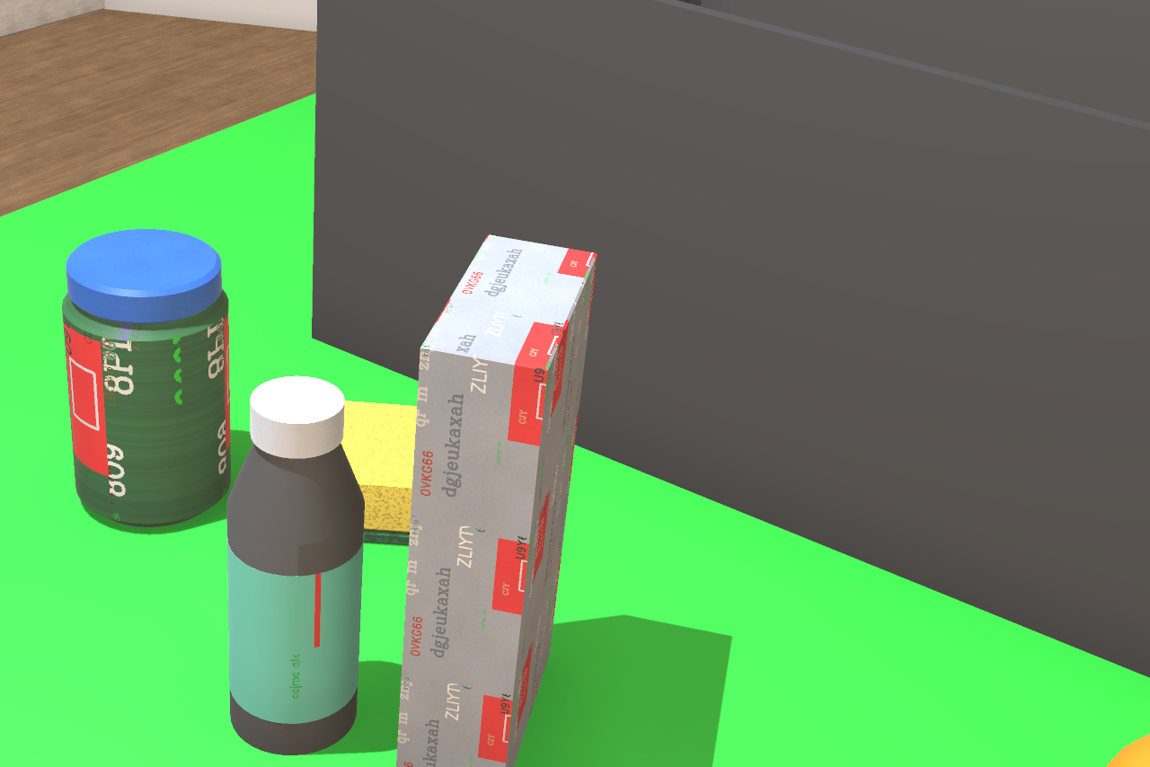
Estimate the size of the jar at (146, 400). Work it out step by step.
Actual span ≈ 12.3 cm
Endpoints: (144, 229), (148, 526)
Span in the image = sqrt((148 - 144)^2 + (526 - 229)^2) = 297 px
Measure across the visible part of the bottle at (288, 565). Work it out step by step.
Actual span ≈ 4.4 cm
Endpoints: (227, 565), (362, 565)
Span in the image = 362 - 227 = 135 px
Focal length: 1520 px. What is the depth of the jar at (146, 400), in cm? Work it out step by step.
Depth = focal length * actual span / span in the image = 1520 * 12.3 / 297 = 62.9 cm
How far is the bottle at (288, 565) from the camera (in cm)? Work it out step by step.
Depth = focal length * actual span / span in the image = 1520 * 4.4 / 135 = 49.5 cm
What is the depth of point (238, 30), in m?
4.032
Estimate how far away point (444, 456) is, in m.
0.459
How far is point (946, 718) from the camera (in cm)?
58.9
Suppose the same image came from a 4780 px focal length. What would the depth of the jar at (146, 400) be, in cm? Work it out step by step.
Depth = focal length * actual span / span in the image = 4780 * 12.3 / 297 = 198.0 cm
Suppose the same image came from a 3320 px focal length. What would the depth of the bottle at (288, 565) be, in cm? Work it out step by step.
Depth = focal length * actual span / span in the image = 3320 * 4.4 / 135 = 108.2 cm
